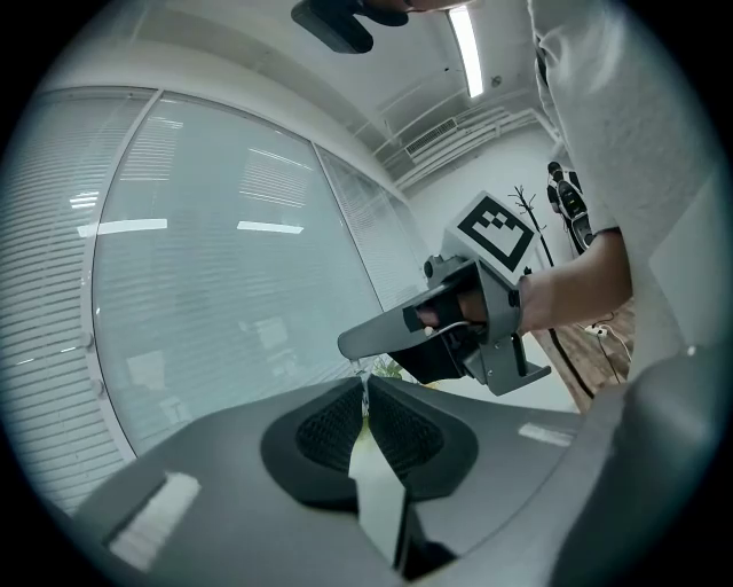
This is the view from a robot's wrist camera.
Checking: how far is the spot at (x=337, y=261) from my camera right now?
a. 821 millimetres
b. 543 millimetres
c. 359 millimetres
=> a. 821 millimetres
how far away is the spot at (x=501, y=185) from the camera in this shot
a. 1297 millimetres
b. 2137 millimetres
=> b. 2137 millimetres
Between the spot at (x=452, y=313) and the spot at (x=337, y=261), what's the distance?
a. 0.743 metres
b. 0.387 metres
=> a. 0.743 metres
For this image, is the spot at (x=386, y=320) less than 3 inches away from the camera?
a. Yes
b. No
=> b. No
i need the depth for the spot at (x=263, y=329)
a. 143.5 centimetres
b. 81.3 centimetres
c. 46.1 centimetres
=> c. 46.1 centimetres
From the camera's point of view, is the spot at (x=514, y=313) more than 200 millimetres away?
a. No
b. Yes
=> a. No
